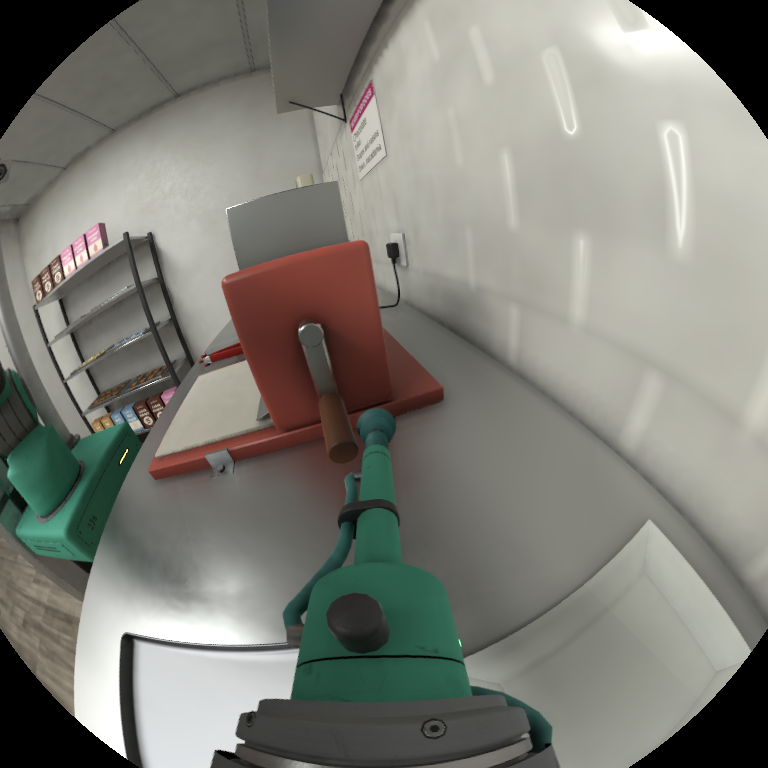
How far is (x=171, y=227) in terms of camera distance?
1255 mm

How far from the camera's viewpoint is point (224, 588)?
0.496ft

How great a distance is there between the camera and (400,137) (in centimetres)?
40.5

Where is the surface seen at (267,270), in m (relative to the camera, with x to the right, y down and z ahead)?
(-0.100, -0.097, 0.207)

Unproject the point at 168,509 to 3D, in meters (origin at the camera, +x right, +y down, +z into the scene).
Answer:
(-0.245, 0.143, 0.221)

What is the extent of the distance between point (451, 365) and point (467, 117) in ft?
1.209

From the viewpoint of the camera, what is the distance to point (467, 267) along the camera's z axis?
39.1cm

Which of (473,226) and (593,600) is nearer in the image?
(593,600)

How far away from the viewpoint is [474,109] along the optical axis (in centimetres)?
21.0

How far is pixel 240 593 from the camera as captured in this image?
0.149 m

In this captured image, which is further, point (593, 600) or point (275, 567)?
point (275, 567)

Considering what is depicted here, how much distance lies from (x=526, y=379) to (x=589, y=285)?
165mm

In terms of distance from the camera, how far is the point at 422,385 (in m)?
0.328

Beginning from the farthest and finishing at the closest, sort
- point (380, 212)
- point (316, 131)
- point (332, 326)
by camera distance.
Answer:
1. point (316, 131)
2. point (380, 212)
3. point (332, 326)

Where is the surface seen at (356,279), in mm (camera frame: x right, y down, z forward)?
(-25, -94, 235)

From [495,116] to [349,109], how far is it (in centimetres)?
75.8

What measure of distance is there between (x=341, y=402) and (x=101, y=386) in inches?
108.56

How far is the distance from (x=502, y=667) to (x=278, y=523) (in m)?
0.206

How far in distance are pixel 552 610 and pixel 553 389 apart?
25.1 cm

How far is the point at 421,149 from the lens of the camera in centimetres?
36.3

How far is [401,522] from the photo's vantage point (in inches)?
7.85

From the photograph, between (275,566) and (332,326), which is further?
(332,326)

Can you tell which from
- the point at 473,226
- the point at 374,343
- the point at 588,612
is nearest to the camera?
the point at 588,612
